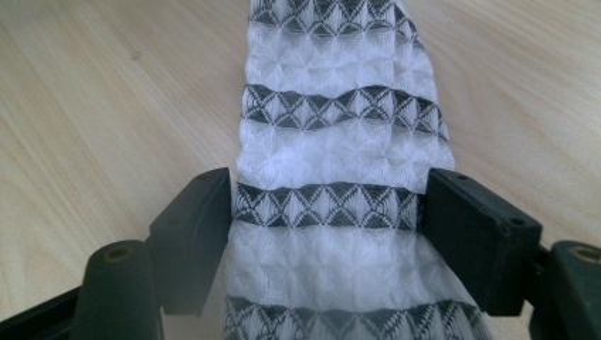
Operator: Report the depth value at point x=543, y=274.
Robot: 2.4 inches
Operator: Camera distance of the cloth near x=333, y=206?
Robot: 3.2 inches
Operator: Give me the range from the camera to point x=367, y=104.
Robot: 3.6 inches
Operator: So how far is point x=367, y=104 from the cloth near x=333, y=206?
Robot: 1.3 inches
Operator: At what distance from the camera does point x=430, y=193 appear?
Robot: 3.3 inches
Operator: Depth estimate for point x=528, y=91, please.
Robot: 5.3 inches
